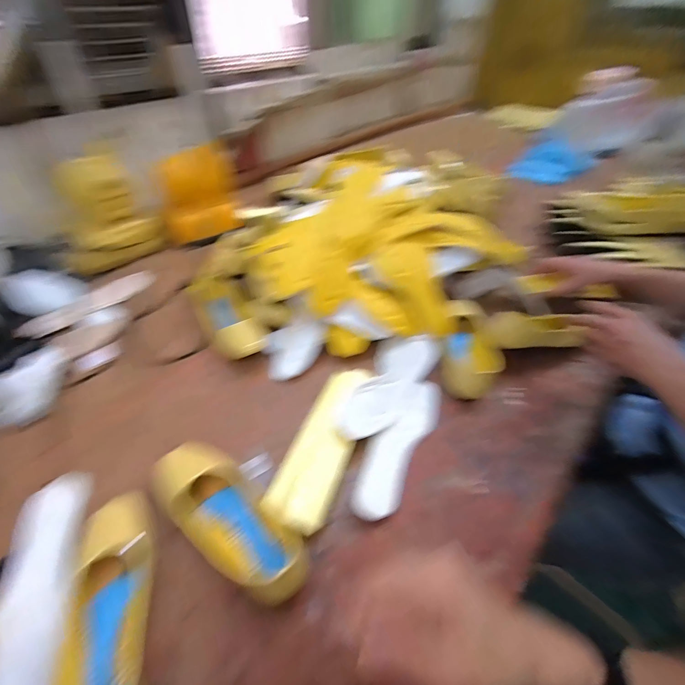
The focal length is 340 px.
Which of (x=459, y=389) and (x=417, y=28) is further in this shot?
(x=417, y=28)

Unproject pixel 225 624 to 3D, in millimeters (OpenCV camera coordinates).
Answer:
(-130, 315, 380)

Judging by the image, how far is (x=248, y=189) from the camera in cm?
125.0

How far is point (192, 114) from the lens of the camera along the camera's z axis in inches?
37.89

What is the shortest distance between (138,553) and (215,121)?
3.602ft

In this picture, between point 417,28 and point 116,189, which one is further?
point 417,28

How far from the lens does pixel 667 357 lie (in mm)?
442

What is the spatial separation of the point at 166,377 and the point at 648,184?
1.417 meters

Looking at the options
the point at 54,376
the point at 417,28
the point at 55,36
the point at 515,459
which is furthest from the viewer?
the point at 417,28

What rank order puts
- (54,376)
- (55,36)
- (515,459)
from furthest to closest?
(55,36) → (54,376) → (515,459)

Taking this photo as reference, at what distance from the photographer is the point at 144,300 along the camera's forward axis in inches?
28.46

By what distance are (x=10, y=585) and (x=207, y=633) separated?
0.732 ft

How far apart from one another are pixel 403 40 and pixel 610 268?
5.082ft

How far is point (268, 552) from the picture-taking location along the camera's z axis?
0.416 meters

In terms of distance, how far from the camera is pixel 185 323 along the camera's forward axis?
677mm

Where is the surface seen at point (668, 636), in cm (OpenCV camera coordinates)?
(70.3, 63.4, 73.4)

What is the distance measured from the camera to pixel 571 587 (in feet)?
2.702

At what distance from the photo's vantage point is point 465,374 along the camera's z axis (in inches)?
23.37

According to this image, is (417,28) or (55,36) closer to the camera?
(55,36)

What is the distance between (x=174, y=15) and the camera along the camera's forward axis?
842 mm

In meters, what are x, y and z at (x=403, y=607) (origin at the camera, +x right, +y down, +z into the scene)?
(0.043, 0.187, 0.241)

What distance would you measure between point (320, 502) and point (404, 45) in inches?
77.31

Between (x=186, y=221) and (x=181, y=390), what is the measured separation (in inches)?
21.01
